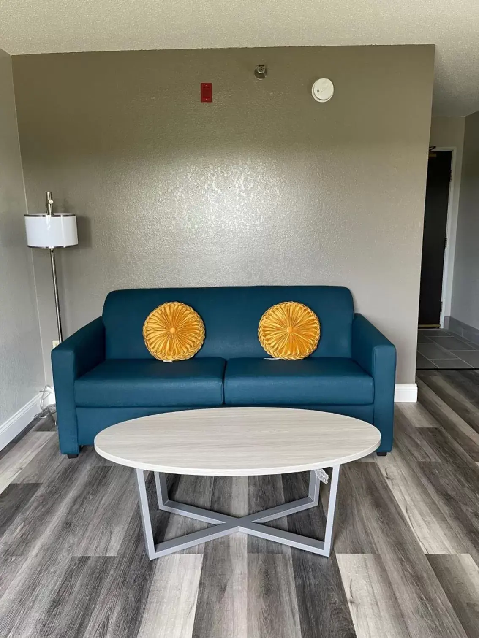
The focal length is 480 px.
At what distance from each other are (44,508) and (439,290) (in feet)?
15.8

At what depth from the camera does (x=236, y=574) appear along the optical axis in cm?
178

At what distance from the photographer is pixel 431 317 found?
5.61 meters

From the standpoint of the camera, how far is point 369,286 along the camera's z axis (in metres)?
3.32

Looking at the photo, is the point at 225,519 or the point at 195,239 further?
the point at 195,239

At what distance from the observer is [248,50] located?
3023mm

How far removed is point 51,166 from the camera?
126 inches

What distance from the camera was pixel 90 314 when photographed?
3398 millimetres

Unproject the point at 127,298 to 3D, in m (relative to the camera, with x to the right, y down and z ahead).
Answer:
(-0.75, -0.14, 3.21)

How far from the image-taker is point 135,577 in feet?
5.80

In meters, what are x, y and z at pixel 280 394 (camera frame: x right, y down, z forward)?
(0.22, 0.42, 2.62)

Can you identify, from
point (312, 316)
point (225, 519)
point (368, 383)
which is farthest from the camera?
point (312, 316)

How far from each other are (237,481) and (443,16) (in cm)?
270

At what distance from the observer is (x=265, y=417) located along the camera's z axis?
2148 millimetres

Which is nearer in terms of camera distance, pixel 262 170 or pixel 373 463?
pixel 373 463

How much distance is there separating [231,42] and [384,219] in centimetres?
148

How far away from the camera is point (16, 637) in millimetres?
1525

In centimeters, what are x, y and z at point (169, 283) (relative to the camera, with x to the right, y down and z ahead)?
(-49, -25, 336)

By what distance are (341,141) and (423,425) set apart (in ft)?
6.28

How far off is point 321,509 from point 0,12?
291cm

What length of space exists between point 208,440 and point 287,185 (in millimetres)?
1930

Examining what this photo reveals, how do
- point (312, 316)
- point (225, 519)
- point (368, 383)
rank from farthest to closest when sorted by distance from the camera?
point (312, 316) > point (368, 383) > point (225, 519)

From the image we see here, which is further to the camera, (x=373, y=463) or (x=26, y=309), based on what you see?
(x=26, y=309)
